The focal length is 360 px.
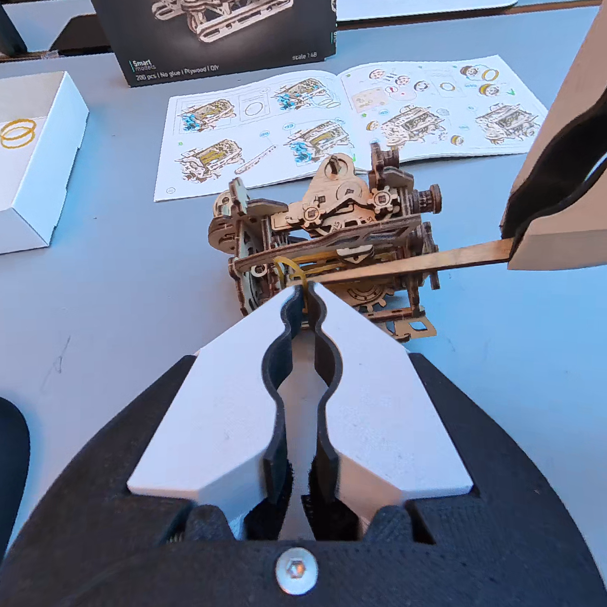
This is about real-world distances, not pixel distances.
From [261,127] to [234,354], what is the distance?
251mm

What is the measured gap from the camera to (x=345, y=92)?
32.3 centimetres

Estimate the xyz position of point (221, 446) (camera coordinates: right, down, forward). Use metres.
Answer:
(-0.016, 0.029, 0.071)

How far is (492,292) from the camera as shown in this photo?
7.76 inches

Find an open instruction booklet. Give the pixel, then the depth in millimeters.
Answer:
[348, 122], 293 millimeters

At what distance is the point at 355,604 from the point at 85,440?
164 mm

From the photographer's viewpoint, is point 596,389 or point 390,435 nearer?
point 390,435

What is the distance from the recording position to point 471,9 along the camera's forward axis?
1.306 feet

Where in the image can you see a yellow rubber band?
(287, 269)

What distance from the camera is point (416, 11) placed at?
401 millimetres

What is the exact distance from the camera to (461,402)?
0.261ft

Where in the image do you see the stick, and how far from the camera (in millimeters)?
[413, 259], 136 millimeters

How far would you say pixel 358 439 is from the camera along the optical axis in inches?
2.83

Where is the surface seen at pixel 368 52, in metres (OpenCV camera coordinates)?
(0.064, -0.243, 0.363)

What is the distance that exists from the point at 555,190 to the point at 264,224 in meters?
0.107

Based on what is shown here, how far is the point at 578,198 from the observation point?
8.4 cm

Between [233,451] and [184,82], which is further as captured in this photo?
[184,82]

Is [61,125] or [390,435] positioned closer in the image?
[390,435]

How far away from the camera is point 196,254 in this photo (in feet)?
0.748

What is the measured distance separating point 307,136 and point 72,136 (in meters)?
0.186

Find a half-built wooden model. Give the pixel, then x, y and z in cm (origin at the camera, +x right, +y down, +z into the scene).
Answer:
(324, 243), at (0.9, -2.3, 14.4)
